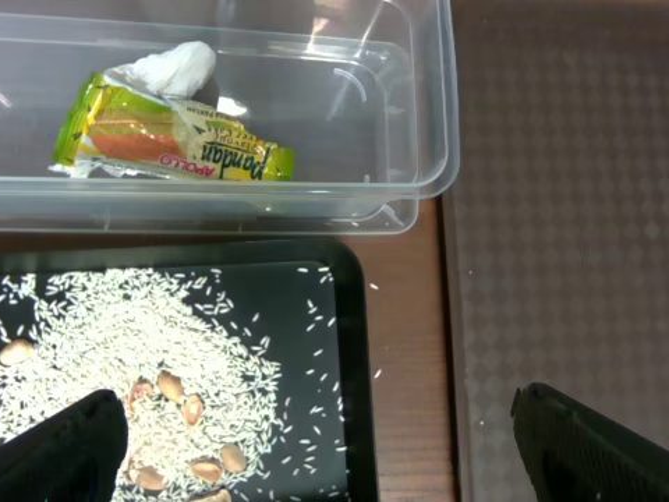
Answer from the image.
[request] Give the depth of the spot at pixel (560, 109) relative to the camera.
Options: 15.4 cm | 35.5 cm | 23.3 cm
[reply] 35.5 cm
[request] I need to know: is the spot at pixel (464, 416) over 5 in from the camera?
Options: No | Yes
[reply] Yes
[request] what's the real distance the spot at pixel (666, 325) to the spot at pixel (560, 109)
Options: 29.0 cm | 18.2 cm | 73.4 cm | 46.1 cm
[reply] 18.2 cm
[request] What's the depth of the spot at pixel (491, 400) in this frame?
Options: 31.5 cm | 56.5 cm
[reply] 31.5 cm
